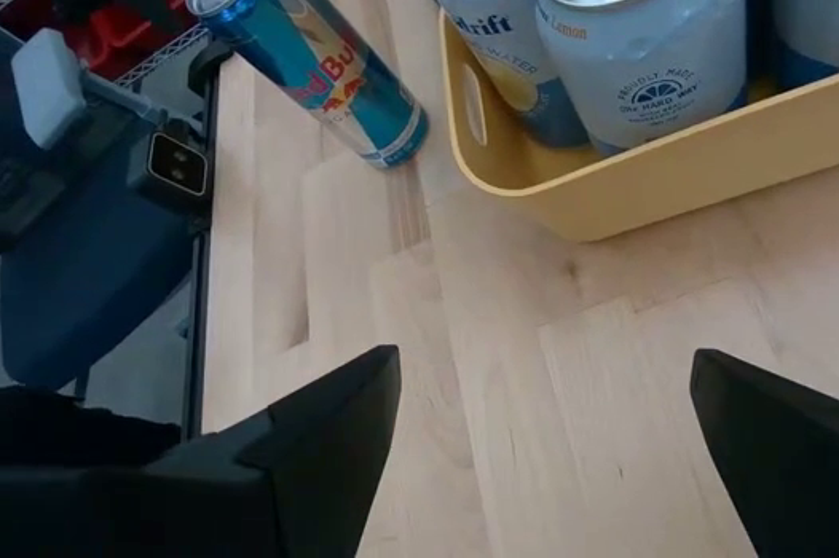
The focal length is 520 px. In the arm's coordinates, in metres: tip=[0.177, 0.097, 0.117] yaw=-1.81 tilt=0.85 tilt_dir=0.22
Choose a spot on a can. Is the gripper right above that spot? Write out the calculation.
Can: at (276, 21)
Spot straight below the gripper: (664, 419)
Error right in the image ~ -0.133 m
Error up in the image ~ 0.173 m
Image right, in the arm's axes = (cos(yaw), sin(yaw)) = (cos(-1.81), sin(-1.81)) = (-0.237, -0.972)
Image up, in the arm's axes = (-sin(yaw), cos(yaw)) = (0.972, -0.237)
Move = error right * image right + error up * image up = -0.133 * (-0.237, -0.972) + 0.173 * (0.972, -0.237) = (0.200, 0.088) m
New position = tip + move = (0.177, 0.097) + (0.200, 0.088) = (0.377, 0.185) m
Distance to move = sqrt(0.200**2 + 0.088**2) = 0.219 m
Lined up (within 0.02 m)? 0.219 >= 0.02, so no
